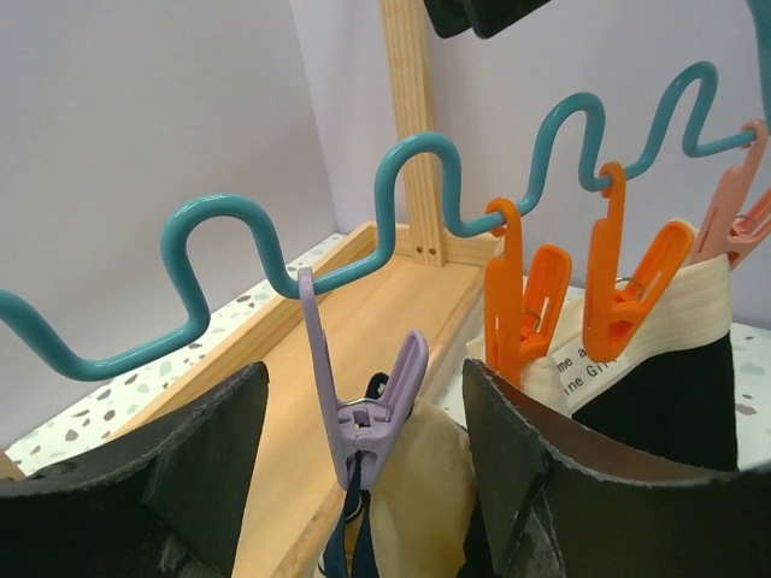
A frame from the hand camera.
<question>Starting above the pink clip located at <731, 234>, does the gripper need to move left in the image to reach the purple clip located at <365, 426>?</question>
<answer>yes</answer>
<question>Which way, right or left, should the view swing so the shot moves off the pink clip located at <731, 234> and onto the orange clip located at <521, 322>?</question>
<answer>left</answer>
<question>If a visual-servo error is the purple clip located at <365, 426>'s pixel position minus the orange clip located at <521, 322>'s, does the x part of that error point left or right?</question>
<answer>left</answer>
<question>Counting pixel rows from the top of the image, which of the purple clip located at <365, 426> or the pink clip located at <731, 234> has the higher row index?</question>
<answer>the purple clip</answer>
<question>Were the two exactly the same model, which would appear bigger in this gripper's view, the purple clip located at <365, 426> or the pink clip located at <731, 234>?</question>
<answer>the purple clip</answer>
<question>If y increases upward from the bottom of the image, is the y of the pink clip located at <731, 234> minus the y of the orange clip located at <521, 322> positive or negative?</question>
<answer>positive</answer>
